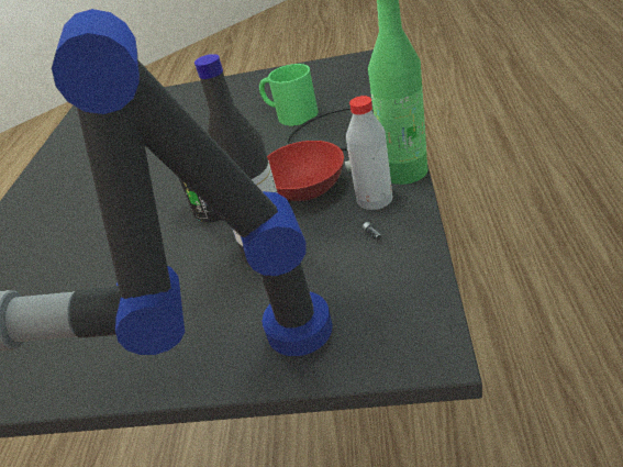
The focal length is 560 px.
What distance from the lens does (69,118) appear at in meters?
1.396

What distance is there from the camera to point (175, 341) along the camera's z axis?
545 millimetres

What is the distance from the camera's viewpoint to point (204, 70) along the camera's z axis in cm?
65.3

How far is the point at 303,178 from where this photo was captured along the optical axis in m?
0.973

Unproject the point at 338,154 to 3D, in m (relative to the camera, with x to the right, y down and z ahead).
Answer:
(0.046, -0.131, 0.936)

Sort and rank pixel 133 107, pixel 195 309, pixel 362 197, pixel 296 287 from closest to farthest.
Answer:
pixel 133 107, pixel 296 287, pixel 195 309, pixel 362 197

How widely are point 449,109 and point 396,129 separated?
1953 mm

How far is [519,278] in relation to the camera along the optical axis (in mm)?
1776

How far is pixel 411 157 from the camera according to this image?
34.69 inches

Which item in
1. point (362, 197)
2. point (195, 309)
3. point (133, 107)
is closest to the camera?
point (133, 107)

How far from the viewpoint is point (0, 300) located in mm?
538

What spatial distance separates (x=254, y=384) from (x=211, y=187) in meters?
0.258

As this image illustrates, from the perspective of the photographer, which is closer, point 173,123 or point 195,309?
point 173,123

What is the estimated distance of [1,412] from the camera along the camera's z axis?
697mm

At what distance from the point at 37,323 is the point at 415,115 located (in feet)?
1.910

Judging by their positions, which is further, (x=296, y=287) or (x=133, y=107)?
(x=296, y=287)

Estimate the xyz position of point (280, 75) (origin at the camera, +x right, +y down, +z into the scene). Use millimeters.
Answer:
(-63, -323, 1150)

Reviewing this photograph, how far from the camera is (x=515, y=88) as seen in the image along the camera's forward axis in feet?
8.904

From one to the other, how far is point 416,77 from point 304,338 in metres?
0.412

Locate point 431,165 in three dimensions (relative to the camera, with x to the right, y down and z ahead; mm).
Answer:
(499, -283, 2350)

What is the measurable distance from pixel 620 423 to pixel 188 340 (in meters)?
1.145

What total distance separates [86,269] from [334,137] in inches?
19.77
